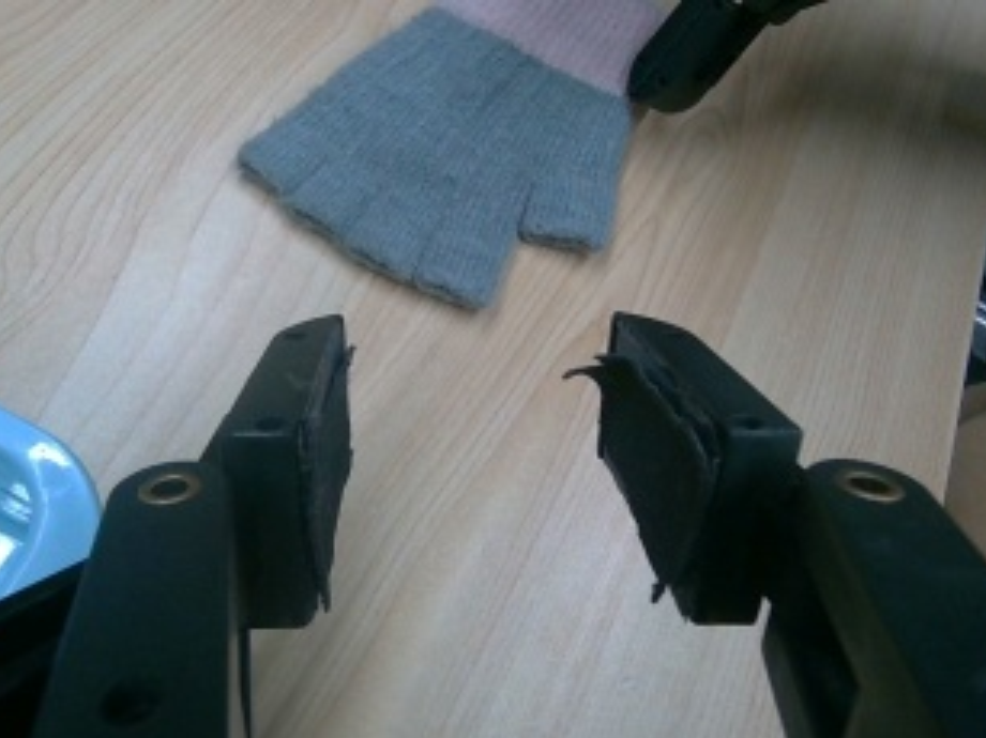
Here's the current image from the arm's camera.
required jaw opening for the grey cloth - 110 mm
the grey cloth observed depth - 234 mm
